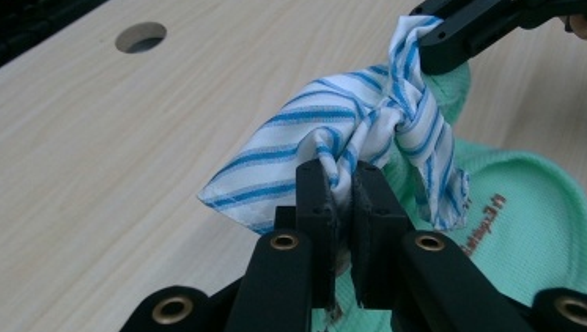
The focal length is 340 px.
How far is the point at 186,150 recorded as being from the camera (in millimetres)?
253

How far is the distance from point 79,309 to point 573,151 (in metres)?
0.326

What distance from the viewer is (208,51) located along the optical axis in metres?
0.316

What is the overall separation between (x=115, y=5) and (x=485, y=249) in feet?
1.370

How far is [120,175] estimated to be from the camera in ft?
0.805

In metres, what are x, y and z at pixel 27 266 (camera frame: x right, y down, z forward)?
(-0.162, 0.062, 0.213)

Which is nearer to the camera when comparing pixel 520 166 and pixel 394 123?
pixel 394 123

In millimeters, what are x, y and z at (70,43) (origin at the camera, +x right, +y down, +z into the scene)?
(-219, -121, 342)

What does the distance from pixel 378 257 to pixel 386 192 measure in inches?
0.66

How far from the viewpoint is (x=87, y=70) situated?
0.315 m

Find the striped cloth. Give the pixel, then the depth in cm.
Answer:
(342, 128), 10.5 cm

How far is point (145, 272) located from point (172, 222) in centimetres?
3.3

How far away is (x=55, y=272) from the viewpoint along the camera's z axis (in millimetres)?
209

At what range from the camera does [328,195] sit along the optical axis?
84mm

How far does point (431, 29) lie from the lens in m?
0.135

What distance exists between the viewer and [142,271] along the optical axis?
204 millimetres

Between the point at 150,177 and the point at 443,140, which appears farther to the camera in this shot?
the point at 150,177

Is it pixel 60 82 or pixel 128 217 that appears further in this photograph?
pixel 60 82
